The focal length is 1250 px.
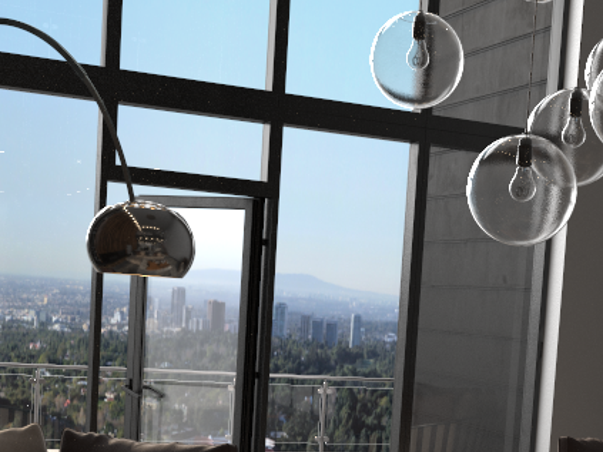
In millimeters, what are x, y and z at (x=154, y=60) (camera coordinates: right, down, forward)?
(-728, -813, 6665)

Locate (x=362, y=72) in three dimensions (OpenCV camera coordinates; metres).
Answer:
(0.34, -0.83, 7.05)

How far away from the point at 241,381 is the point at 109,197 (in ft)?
55.9

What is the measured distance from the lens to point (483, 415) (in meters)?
7.24

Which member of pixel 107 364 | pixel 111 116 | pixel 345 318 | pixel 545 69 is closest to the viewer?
pixel 111 116

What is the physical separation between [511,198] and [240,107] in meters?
4.18

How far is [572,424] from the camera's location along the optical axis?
7.13m

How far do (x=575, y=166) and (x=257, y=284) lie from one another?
391cm

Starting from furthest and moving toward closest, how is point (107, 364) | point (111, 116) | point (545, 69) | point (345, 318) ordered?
point (107, 364), point (545, 69), point (345, 318), point (111, 116)

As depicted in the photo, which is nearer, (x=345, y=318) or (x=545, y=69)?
(x=345, y=318)

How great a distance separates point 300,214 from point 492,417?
1.66 metres

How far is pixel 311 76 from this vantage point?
694 centimetres

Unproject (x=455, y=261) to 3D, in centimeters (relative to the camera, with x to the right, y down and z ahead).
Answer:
(88, 20, 720)

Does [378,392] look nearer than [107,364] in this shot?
Yes

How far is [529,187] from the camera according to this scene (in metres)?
2.61

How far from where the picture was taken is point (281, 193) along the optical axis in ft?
22.5

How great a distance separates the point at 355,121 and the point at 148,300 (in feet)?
5.05

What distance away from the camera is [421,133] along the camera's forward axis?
7037mm

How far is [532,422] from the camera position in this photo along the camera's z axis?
7.23 metres

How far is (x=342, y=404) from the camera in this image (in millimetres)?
6942

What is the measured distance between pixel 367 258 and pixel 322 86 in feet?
3.12

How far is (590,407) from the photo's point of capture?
7.17 meters

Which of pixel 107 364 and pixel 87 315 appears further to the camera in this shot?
pixel 107 364
